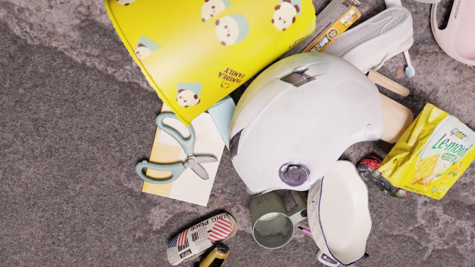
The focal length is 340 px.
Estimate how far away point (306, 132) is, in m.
0.46
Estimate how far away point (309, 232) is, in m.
0.77
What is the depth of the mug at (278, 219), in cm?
71.6
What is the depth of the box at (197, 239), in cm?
73.6
